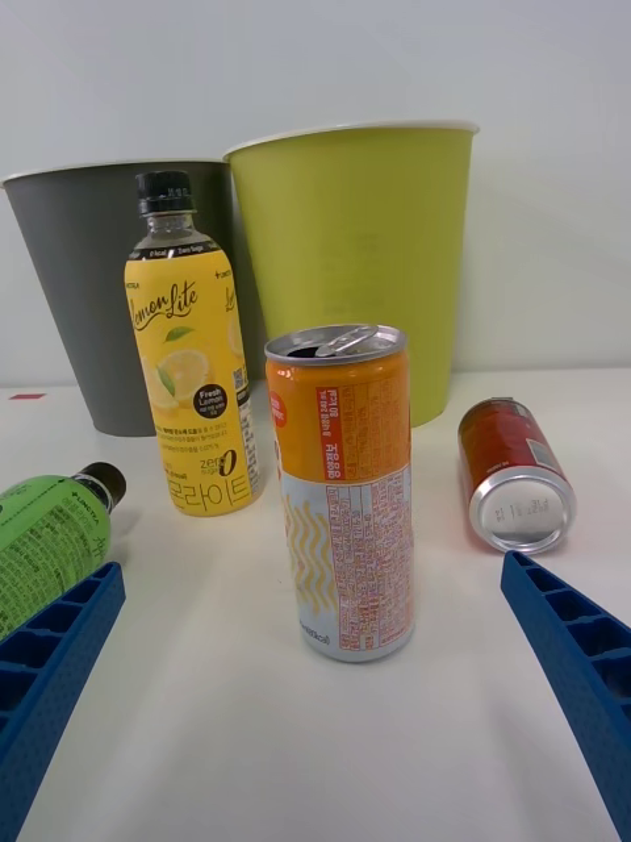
Operator: How wide is the yellow-labelled bottle seen at (188, 351) where the fingers would close on it?
Robot: ~2.4 in
Operator: What is the distance between the green-labelled bottle seen at (45, 542) and the red can seen at (515, 471), measured point to point?
Robot: ~8.9 in
Operator: Longest side of the yellow-labelled bottle seen at (188, 351) — how long?
Robot: ~8.1 in
Operator: Measure the straight-line distance from the yellow-labelled bottle seen at (188, 351) to the gray bin seen at (79, 290).
Robot: ~7.3 in
Operator: nearer the camera? the yellow-labelled bottle seen at (188, 351) or the red can seen at (515, 471)
Robot: the red can
